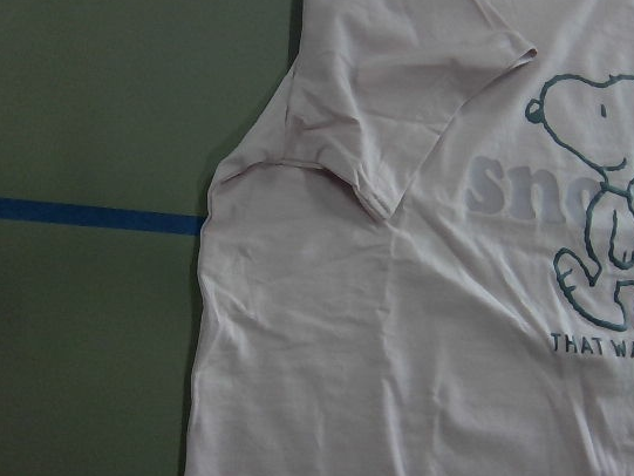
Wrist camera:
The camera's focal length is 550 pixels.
Q: Is it the spot at (560, 379) or the spot at (220, 447) that's farther from the camera? Answer in a sentence.
A: Of the spot at (560, 379) and the spot at (220, 447), the one with the larger depth is the spot at (560, 379).
Q: camera to the spot at (312, 42) distance pls
Measure in m. Answer in a sentence.
A: From the lens, the spot at (312, 42) is about 0.311 m away.
Q: How far are the spot at (249, 428) and the spot at (619, 76) from each other (m)? Reply in plain English.
A: Straight-line distance, the spot at (249, 428) to the spot at (619, 76): 0.329 m.
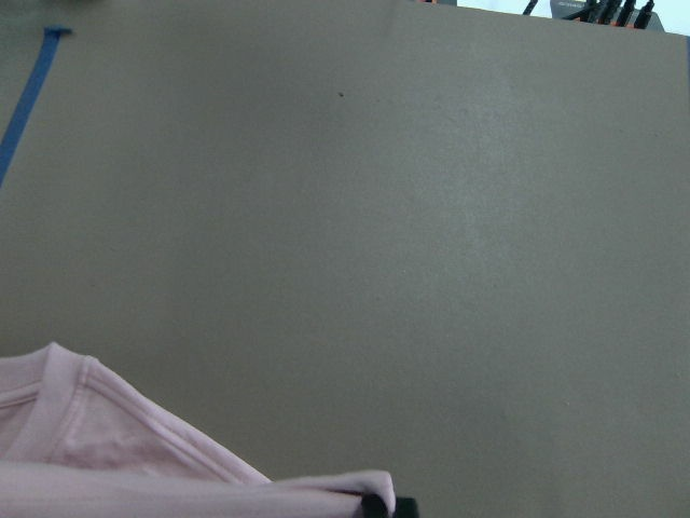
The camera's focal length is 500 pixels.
Q: Is it the spot at (654, 501) or the spot at (610, 108) that's farther from the camera? Answer in a sentence.
A: Of the spot at (654, 501) and the spot at (610, 108), the one with the larger depth is the spot at (610, 108).
Q: camera to the spot at (668, 281) distance pls
Measure in m. Answer in a sentence.
A: From the lens, the spot at (668, 281) is about 0.269 m away.
Q: How far are the spot at (548, 417) and the spot at (222, 32) from each other (m)? Reply in plain English.
A: Straight-line distance, the spot at (548, 417) to the spot at (222, 32): 0.294 m.
